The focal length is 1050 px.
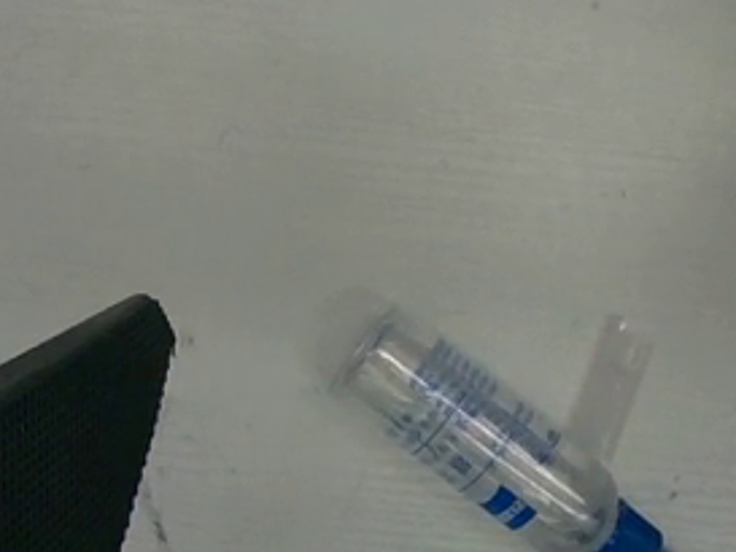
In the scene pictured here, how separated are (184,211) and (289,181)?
3.2 cm

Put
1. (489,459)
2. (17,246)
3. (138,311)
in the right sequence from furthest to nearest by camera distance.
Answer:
(17,246)
(489,459)
(138,311)

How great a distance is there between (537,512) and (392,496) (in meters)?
0.048

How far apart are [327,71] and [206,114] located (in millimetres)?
39

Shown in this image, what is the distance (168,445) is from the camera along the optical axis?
0.323 m

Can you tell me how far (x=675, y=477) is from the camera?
32.9cm

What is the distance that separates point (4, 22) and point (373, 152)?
4.50 inches

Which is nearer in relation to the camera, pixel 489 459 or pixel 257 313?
pixel 489 459

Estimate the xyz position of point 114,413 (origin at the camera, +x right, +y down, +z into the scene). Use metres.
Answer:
(-0.030, 0.016, 0.135)

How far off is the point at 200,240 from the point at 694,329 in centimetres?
15.6

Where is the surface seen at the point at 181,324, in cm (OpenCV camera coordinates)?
(-5.4, 1.4, 32.3)

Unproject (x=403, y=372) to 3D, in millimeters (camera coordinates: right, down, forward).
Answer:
(11, 27, 300)

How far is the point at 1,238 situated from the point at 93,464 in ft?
0.687

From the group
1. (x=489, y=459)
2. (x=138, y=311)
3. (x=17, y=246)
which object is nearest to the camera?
(x=138, y=311)

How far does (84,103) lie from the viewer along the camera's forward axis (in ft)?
1.061

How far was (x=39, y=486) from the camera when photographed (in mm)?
116

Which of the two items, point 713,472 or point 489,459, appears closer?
point 489,459

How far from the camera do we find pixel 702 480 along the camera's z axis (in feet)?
1.081

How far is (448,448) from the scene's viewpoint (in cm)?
29.9

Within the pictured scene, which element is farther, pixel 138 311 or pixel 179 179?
pixel 179 179

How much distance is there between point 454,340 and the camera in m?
0.324

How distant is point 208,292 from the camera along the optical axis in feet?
1.064

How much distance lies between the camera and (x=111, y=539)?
5.27 inches
